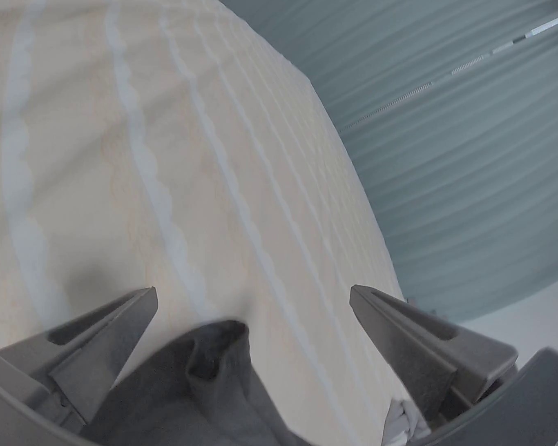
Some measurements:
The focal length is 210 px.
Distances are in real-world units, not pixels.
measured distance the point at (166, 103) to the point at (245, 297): 0.17 meters
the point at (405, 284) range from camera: 1.44 meters
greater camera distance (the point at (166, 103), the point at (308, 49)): the point at (308, 49)
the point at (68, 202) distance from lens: 0.07 meters
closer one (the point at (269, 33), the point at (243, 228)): the point at (243, 228)
